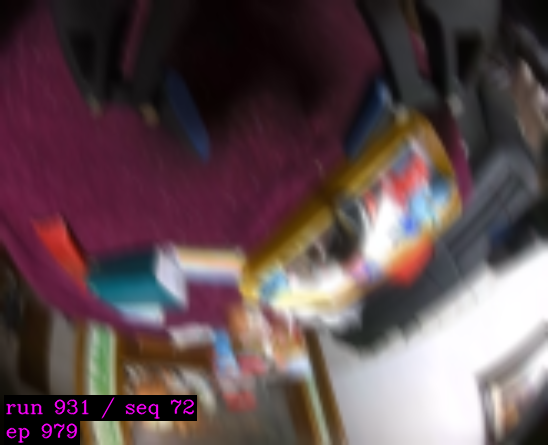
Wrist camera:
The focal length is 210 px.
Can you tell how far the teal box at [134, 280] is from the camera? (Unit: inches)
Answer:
about 7.9 inches
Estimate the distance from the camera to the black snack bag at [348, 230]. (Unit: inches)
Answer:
about 7.3 inches
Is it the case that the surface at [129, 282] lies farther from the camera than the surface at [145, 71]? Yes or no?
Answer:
yes
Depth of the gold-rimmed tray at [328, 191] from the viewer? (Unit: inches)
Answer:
about 7.9 inches
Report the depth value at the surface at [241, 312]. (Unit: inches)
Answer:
about 15.3 inches
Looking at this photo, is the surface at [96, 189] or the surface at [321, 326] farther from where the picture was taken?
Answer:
the surface at [321, 326]
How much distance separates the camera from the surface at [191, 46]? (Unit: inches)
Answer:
about 4.0 inches
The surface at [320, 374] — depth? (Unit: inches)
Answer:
about 51.6 inches
